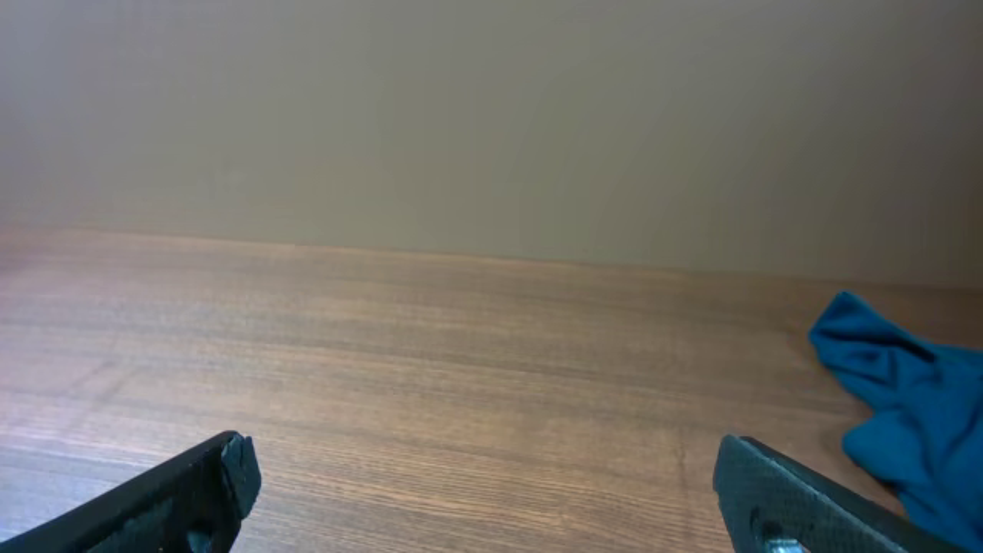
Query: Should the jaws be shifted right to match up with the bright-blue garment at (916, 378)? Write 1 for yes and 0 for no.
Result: 1
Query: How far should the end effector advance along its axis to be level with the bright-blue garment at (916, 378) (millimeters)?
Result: ~232 millimeters
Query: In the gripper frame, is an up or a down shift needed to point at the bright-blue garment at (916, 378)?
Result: down
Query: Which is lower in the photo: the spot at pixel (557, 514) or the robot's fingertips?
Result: the spot at pixel (557, 514)
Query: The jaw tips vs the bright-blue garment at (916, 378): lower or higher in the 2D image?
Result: lower
